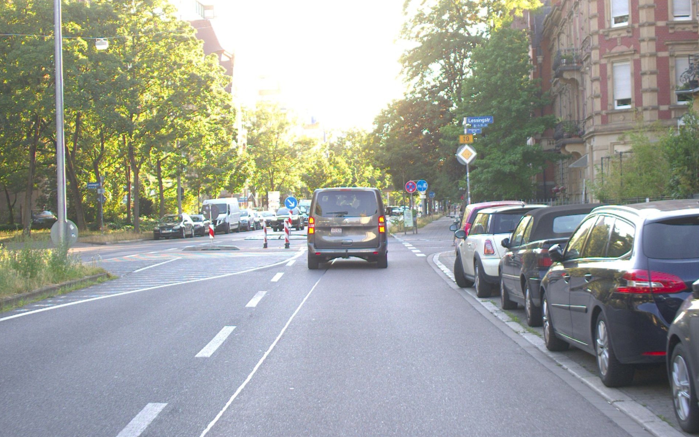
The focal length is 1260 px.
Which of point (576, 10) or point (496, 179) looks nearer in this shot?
point (496, 179)

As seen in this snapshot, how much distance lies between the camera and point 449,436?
8.46 metres

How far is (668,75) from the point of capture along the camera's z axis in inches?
2114

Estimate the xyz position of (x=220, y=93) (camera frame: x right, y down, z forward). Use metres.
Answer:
(-7.17, -6.94, 70.11)

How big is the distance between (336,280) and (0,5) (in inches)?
1728

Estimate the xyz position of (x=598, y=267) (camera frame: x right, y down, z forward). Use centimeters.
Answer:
(216, 42, 1090)

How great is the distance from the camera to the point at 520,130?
68.1 metres

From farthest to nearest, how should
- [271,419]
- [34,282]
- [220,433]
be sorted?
[34,282], [271,419], [220,433]

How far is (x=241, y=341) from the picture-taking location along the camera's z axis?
567 inches

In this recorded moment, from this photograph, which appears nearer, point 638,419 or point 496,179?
point 638,419

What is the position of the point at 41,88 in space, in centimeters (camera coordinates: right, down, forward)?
(-1564, -655, 6374)

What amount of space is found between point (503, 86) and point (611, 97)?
12.4 meters

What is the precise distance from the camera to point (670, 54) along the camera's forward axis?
53684mm

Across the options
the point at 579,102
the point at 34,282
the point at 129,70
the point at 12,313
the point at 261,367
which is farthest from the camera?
the point at 579,102

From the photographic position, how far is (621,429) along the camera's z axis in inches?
342

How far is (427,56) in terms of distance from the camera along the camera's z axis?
74097mm

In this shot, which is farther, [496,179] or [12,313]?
[496,179]

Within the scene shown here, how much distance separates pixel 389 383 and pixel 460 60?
211 feet

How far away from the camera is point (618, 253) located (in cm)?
1029

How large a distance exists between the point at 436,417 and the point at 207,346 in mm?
5184

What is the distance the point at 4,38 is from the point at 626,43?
109 feet

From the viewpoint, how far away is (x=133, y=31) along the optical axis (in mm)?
67474

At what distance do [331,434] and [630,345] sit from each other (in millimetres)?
2445
